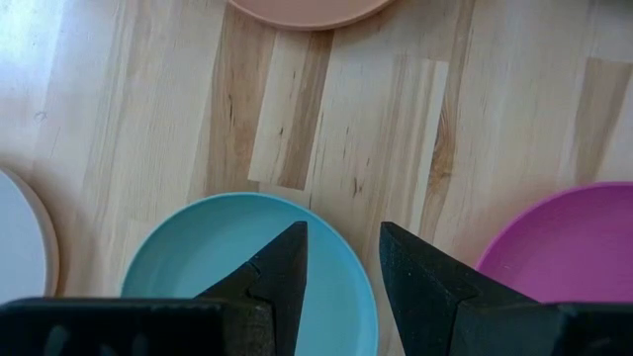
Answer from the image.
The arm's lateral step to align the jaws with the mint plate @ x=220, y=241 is 8.5 centimetres to the left.
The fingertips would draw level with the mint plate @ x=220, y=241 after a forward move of 11.5 centimetres.
